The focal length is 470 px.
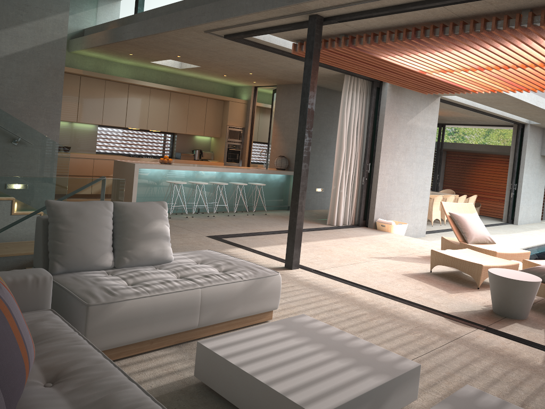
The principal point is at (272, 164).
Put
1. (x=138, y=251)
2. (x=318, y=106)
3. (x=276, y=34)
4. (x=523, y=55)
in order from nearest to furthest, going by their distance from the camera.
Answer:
(x=138, y=251), (x=523, y=55), (x=276, y=34), (x=318, y=106)

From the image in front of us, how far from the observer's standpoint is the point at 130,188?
319 inches

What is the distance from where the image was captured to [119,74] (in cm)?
1048

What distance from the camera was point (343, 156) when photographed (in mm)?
9090

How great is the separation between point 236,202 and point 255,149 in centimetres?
398

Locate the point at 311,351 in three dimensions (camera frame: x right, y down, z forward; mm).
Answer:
(223, 1062, 2685)

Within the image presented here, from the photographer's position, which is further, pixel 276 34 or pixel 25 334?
pixel 276 34

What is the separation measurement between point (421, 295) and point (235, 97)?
873 cm

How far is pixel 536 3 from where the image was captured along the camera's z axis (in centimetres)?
438

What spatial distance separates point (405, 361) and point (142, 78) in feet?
31.4

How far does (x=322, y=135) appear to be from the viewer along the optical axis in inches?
448

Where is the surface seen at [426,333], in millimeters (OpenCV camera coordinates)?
(1254, 1372, 3840)

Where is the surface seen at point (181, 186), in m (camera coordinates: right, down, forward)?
(-1.72, 0.41, 8.93)

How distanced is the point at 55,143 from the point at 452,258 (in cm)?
511

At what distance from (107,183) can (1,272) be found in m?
1.66

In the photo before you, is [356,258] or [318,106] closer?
[356,258]

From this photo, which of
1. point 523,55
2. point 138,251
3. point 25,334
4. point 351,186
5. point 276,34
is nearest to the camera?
point 25,334

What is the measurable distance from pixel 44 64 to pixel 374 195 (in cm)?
629

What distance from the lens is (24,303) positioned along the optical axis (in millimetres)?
2476

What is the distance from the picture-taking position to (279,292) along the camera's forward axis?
12.3 feet

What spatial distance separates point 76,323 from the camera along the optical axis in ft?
8.97

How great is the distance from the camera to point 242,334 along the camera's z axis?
9.30 ft

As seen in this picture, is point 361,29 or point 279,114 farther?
point 279,114
